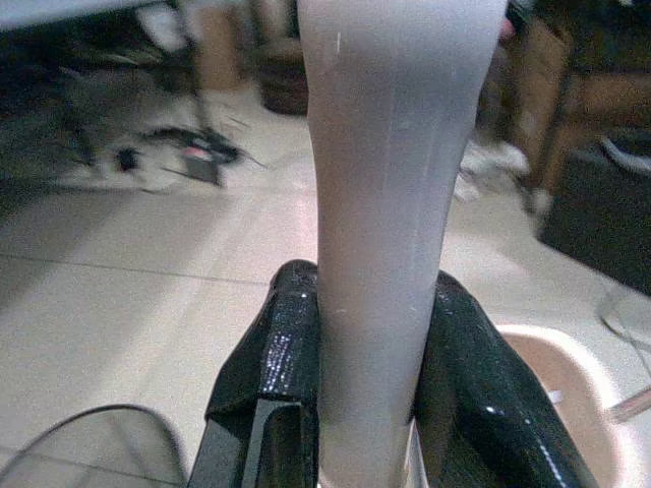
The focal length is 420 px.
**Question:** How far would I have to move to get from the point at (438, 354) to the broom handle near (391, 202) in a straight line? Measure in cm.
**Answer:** 2.7 centimeters

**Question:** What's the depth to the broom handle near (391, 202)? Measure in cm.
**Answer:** 5.7 centimeters

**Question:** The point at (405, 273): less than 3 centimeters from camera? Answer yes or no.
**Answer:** no

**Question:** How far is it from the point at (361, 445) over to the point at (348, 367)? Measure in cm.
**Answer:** 2.1 centimeters

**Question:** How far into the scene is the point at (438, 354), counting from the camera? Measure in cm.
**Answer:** 6.7 centimeters

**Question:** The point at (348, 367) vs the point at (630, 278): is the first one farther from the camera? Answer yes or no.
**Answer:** no

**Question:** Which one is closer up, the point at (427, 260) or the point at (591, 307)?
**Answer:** the point at (427, 260)

